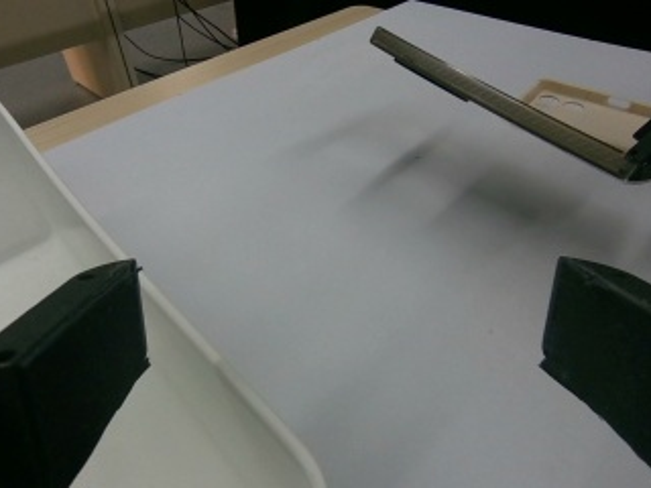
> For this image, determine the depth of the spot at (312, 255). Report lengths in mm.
274 mm
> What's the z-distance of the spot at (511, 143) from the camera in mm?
366 mm
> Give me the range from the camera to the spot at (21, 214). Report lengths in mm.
259 mm
